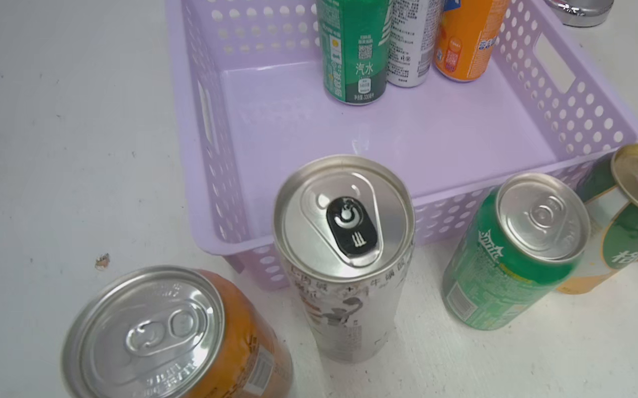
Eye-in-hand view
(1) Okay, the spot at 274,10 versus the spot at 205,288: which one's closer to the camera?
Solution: spot at 205,288
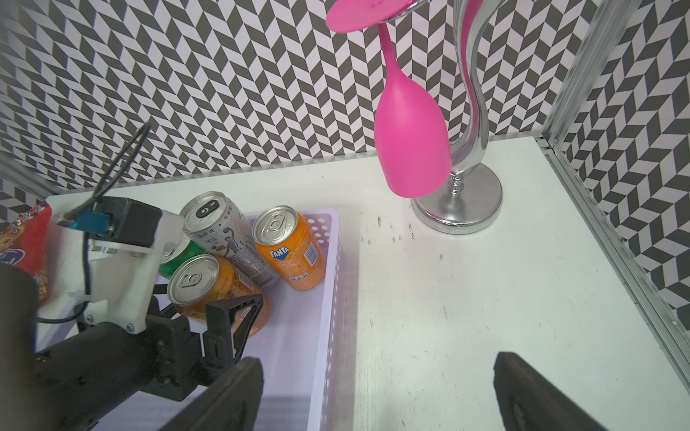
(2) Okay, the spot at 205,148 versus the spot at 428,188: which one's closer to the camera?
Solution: spot at 428,188
